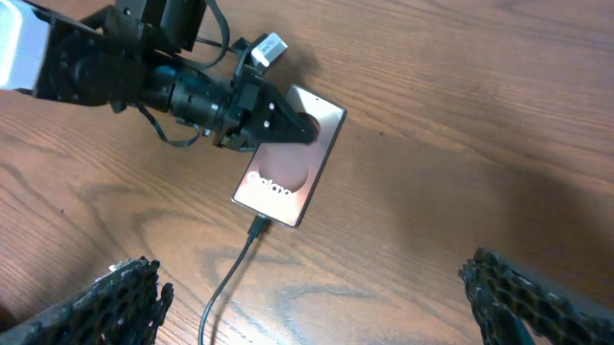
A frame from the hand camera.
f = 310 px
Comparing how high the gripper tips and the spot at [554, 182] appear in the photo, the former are lower.
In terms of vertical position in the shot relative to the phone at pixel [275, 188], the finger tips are further down.
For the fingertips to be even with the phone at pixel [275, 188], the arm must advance 9.6 in.
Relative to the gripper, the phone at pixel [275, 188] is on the left.
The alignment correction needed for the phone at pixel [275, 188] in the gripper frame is 1.3 in to the left and 3.8 in down.
